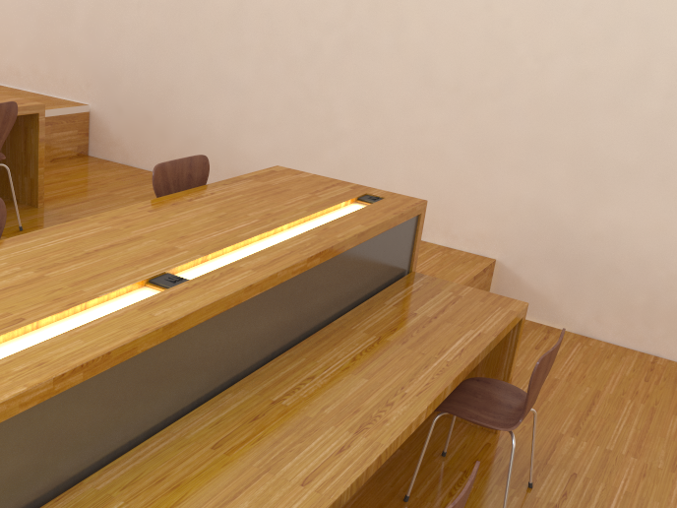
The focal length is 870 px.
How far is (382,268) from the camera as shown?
140 inches

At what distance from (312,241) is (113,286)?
85cm

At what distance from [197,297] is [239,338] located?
26 cm

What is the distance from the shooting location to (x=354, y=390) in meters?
2.68

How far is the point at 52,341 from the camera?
6.61 feet

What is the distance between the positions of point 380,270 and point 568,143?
6.13 ft

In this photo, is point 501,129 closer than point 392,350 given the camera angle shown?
No

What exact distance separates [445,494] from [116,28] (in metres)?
4.22

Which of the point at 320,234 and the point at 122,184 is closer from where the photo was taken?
the point at 320,234

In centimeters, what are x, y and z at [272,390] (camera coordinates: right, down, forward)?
(-20, 41, 261)

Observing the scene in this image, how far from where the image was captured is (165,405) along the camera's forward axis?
2.31 meters

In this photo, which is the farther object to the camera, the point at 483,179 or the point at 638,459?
the point at 483,179

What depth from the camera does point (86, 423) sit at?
2.01m

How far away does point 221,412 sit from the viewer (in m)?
2.44

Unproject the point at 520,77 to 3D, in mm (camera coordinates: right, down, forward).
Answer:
(1000, -974, 4944)

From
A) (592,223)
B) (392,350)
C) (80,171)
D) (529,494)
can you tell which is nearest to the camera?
(392,350)

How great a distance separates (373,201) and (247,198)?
1.84ft

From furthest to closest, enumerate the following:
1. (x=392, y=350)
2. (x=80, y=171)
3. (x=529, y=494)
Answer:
(x=80, y=171), (x=529, y=494), (x=392, y=350)

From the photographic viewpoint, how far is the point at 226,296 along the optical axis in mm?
2446

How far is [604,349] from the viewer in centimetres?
492

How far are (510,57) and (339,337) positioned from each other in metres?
2.51

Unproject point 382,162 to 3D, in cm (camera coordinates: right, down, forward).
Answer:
(27, -56, 542)

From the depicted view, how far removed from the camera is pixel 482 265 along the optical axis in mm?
5078
